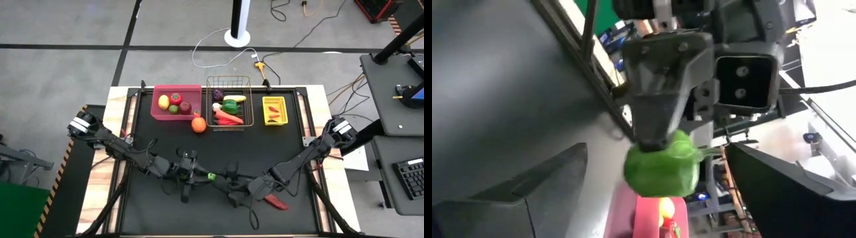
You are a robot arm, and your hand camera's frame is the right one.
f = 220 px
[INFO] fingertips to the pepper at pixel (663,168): 18 millimetres
